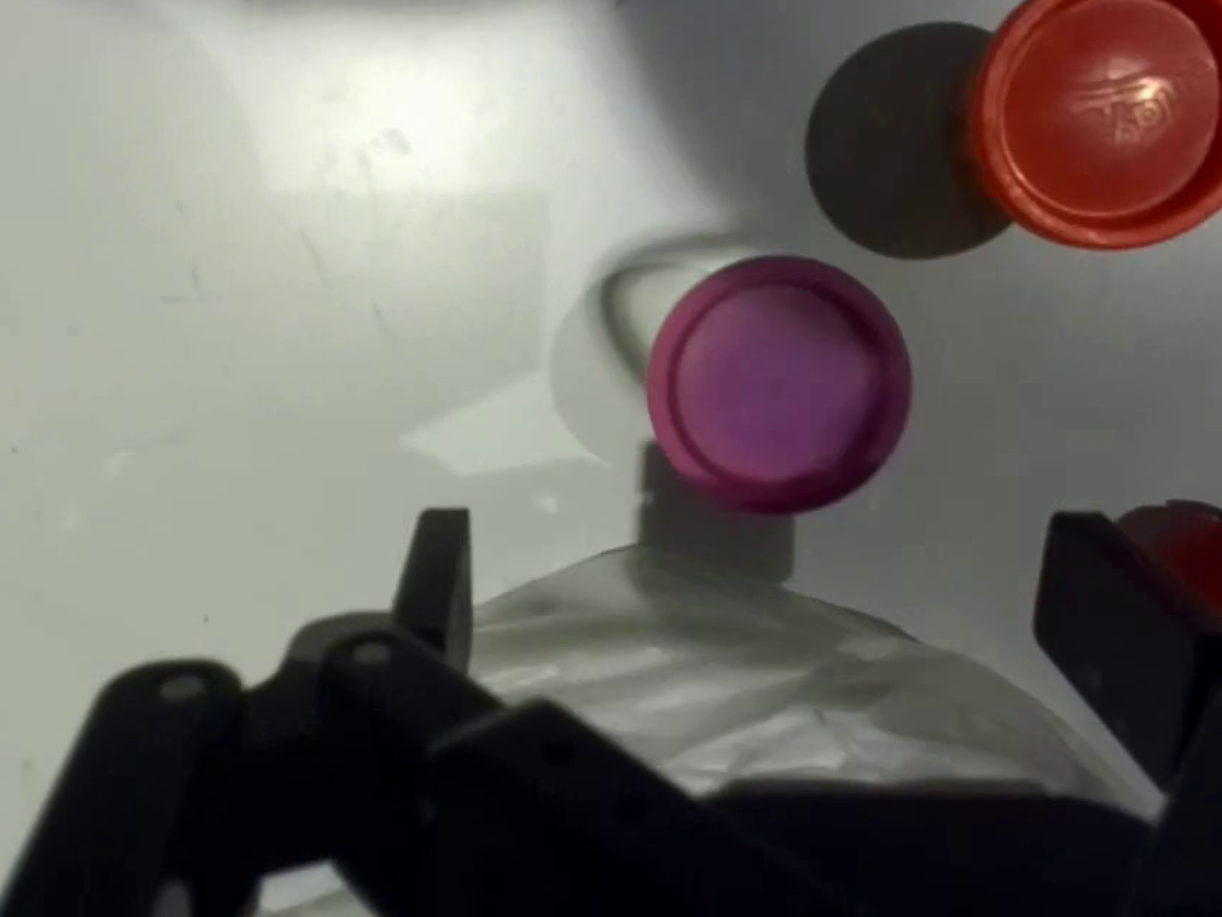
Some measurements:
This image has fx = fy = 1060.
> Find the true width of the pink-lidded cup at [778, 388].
roughly 50 millimeters
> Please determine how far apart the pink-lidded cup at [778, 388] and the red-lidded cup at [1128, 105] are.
roughly 80 millimeters
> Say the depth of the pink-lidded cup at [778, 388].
roughly 208 millimeters
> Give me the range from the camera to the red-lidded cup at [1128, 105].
roughly 193 millimeters
